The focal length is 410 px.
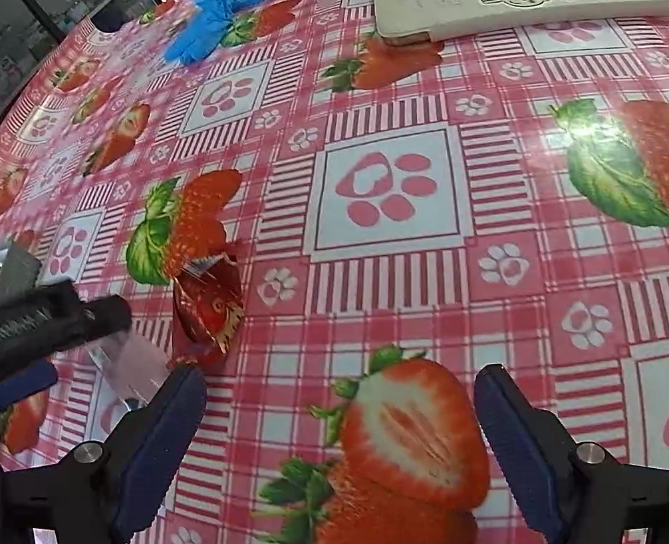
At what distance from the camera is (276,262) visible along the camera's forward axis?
0.187 metres

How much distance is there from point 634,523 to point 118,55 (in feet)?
2.313

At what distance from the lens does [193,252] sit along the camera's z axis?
212 millimetres

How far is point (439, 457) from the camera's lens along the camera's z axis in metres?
0.124

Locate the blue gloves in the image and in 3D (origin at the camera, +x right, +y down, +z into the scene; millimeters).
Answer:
(209, 17), at (-132, -265, 356)

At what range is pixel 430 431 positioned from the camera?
0.426ft

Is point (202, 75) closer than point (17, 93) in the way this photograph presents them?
Yes

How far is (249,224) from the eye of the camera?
20.5 centimetres

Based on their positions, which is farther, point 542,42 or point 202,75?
point 202,75

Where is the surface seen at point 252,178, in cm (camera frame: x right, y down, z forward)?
(-4.6, -5.2, 22.2)

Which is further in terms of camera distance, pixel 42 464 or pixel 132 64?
pixel 132 64

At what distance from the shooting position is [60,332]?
0.117 m

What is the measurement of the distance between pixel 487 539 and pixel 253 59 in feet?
1.128

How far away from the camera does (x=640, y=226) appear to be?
0.129 m

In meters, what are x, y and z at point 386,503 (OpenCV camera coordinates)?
(0.017, 0.078, 0.123)

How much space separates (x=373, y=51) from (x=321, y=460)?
0.240 meters

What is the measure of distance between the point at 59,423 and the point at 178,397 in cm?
17.1

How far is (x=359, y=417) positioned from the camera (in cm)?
14.1
